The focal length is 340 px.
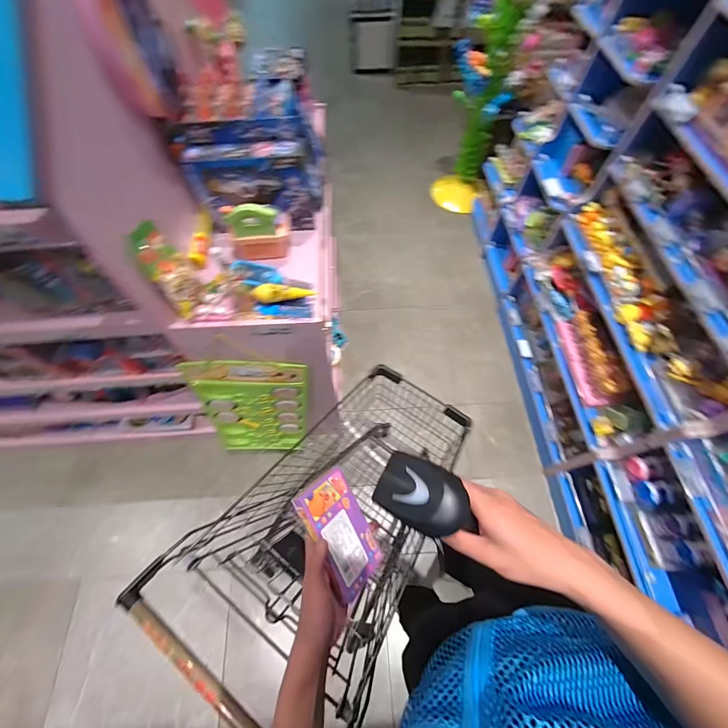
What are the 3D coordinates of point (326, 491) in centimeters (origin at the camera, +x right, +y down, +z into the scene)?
(-4.9, 16.8, 44.5)

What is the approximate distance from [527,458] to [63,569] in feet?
6.369

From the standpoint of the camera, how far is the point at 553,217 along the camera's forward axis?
144.8 cm

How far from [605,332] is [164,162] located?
4.609 ft

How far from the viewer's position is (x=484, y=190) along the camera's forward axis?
1983mm

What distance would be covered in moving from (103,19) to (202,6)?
48.2 centimetres

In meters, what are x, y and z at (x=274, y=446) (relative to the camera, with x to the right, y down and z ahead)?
(-0.357, 0.330, 1.359)

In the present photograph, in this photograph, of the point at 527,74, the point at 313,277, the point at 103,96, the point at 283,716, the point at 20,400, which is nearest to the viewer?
the point at 283,716

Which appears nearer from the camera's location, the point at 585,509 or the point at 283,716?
the point at 283,716

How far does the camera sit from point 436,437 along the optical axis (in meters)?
1.115

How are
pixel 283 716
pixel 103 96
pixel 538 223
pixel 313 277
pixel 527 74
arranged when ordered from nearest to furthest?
pixel 283 716, pixel 103 96, pixel 313 277, pixel 538 223, pixel 527 74

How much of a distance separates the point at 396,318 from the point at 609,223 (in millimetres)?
992

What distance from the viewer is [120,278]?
66.5 centimetres

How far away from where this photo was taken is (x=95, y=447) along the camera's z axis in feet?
4.971

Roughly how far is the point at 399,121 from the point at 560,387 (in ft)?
6.474

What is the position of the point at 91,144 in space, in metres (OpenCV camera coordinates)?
(-0.453, -0.365, 0.563)

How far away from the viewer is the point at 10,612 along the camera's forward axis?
1.223 m

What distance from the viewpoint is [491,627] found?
1.270 ft

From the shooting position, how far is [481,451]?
1.526 m

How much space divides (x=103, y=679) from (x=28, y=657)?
31.2cm

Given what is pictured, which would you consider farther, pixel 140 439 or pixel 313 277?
pixel 140 439

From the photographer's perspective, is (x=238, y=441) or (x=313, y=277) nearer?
(x=313, y=277)

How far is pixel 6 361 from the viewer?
0.932 meters
